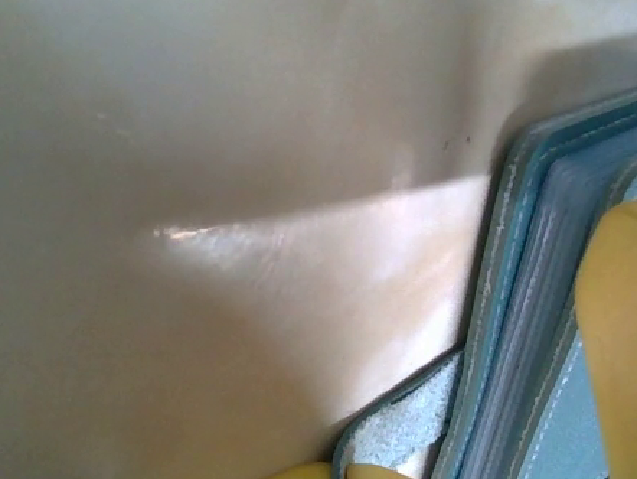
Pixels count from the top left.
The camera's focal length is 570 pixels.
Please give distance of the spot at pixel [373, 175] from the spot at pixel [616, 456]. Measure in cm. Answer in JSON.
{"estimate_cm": 4.8}
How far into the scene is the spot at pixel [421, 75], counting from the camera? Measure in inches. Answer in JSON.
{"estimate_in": 2.6}
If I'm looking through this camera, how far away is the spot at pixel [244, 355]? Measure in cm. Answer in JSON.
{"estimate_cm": 6.6}
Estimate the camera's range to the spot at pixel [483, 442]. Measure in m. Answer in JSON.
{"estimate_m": 0.102}
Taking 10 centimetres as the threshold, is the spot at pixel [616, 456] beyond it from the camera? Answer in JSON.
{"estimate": false}
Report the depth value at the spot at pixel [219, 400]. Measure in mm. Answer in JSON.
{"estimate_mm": 66}
